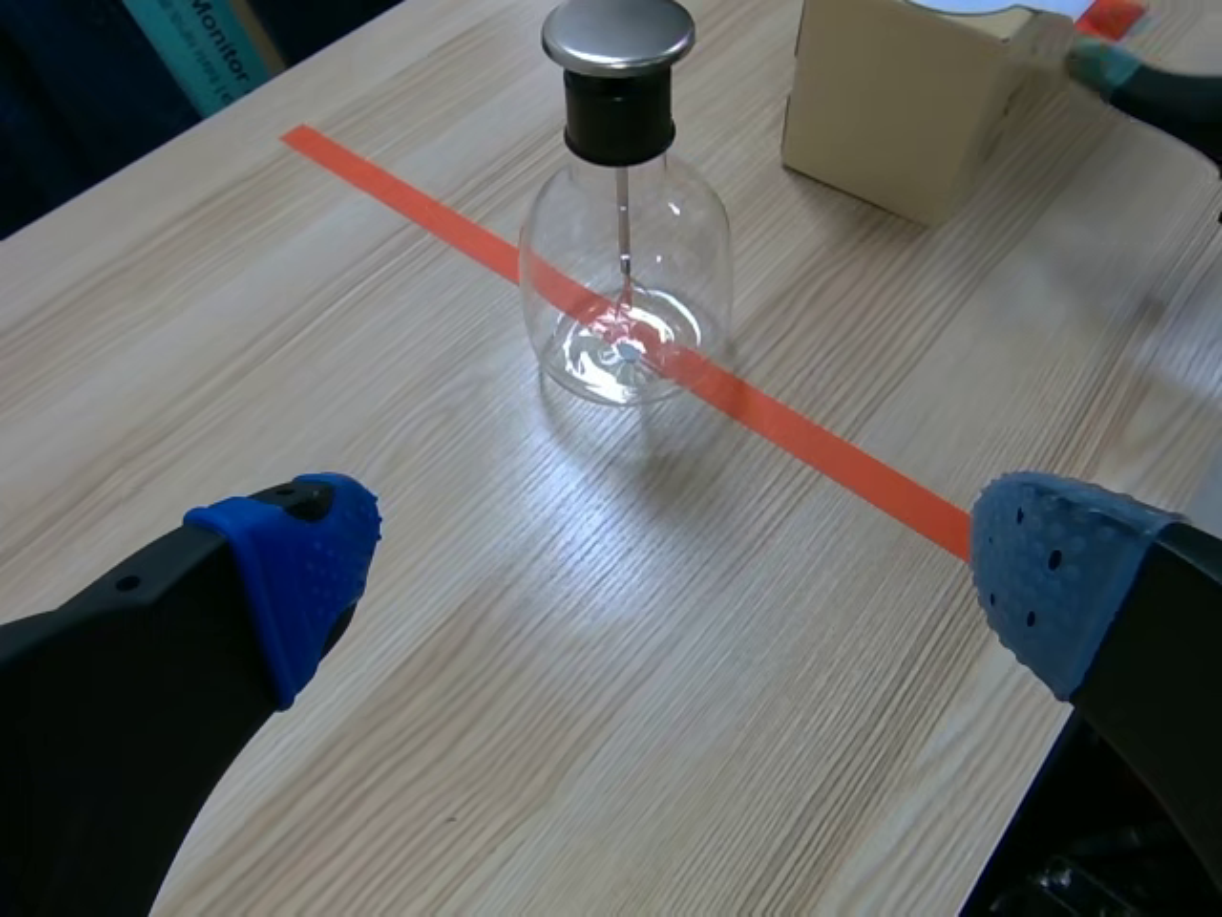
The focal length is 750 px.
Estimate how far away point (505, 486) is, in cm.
33.1
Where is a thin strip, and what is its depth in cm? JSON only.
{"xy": [833, 457], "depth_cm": 32.5}
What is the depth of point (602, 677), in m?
0.284
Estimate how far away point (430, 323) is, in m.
0.384
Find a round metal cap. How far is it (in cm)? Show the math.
Location: (592, 37)
Endpoints: (543, 39), (694, 39)
Size in the image = 694 - 543 = 151 px
True size ≈ 4.7 cm
Depth = focal length · true size / size in the image = 750 · 4.7 / 151 = 23.3 cm
